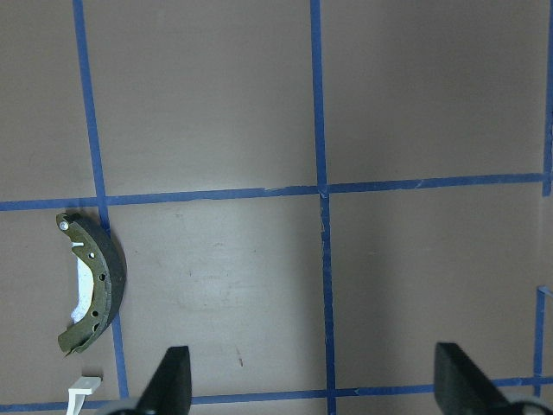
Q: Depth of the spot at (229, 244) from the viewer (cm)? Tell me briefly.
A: Maybe 44.2 cm.
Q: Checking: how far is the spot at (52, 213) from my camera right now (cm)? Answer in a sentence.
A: It's roughly 43.7 cm from the lens.
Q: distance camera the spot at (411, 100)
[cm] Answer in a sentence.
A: That's 42.0 cm.
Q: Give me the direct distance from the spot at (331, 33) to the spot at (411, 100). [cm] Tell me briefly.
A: Somewhere around 10.9 cm.
